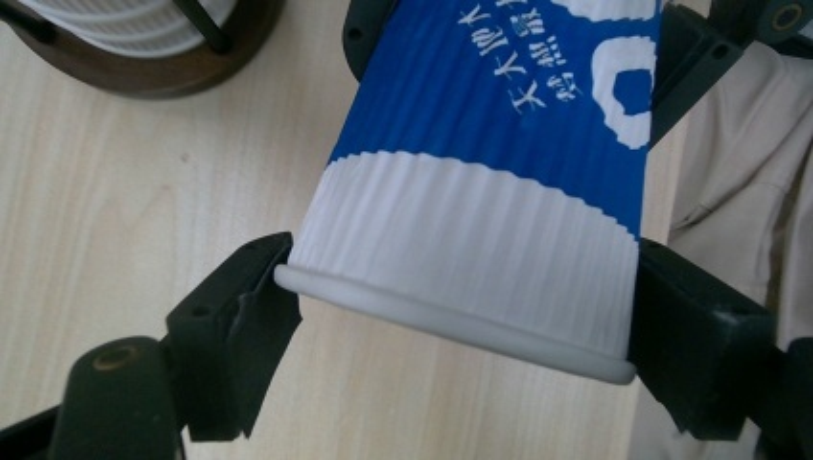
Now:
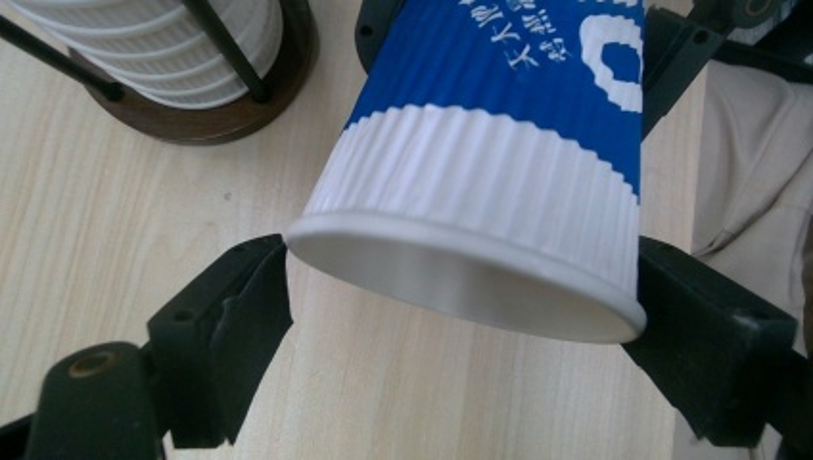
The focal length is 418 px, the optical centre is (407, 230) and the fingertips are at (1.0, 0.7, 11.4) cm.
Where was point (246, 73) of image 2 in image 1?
[200, 19]
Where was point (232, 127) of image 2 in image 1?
[188, 80]
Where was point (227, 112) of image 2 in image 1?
[181, 63]
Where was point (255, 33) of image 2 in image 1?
out of view
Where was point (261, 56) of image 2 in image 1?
[217, 0]
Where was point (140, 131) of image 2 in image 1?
[80, 80]
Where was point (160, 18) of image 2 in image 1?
out of view
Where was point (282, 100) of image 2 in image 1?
[245, 52]
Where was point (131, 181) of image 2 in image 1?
[73, 137]
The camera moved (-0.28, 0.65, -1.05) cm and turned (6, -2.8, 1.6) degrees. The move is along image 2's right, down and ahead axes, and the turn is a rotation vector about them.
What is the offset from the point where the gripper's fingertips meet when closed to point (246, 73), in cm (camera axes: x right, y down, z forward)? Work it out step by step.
In image 1: (200, 19)
Lens distortion: small
With the camera's turn undone = (200, 19) rotated by (-6, 2.8, -1.6) degrees = (228, 80)
Shift in x = 228 − 246 = -18 px
Pixels from centre = 228 − 407 = -179 px
Depth = (focal length × move right − pixels from centre × move ahead) ÷ shift = (418 × (-0.28) − (-179) × (-1.05)) ÷ (-18) = (-117.04 − 187.95) ÷ (-18) = -304.99 ÷ (-18) = 16.9 cm
Right of the camera = (x − centre x) × depth ÷ focal length = (246 − 407) × 16.9 ÷ 418 = -6.5 cm
Down from the camera = (y − centre y) × depth ÷ focal length = (73 − 230) × 16.9 ÷ 418 = -6.3 cm
Offset = (right, down, depth) − fingertips = (-6.5, -6.3, 16.9) − (1.0, 0.7, 11.4) = (-7.5, -7.0, 5.5) cm
Between the fingers? no
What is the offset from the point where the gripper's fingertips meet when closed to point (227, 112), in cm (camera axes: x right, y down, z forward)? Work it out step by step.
In image 1: (181, 63)
Lens distortion: small
With the camera's turn undone = (181, 63) rotated by (-6, 2.8, -1.6) degrees = (210, 121)
Shift in x = 210 − 227 = -17 px
Pixels from centre = 210 − 407 = -197 px
Depth = (focal length × move right − pixels from centre × move ahead) ÷ shift = (418 × (-0.28) − (-197) × (-1.05)) ÷ (-17) = (-117.04 − 206.85) ÷ (-17) = -323.89 ÷ (-17) = 19.1 cm
Right of the camera = (x − centre x) × depth ÷ focal length = (227 − 407) × 19.1 ÷ 418 = -8.2 cm
Down from the camera = (y − centre y) × depth ÷ focal length = (112 − 230) × 19.1 ÷ 418 = -5.4 cm
Offset = (right, down, depth) − fingertips = (-8.2, -5.4, 19.1) − (1.0, 0.7, 11.4) = (-9.2, -6.1, 7.7) cm
Between the fingers? no
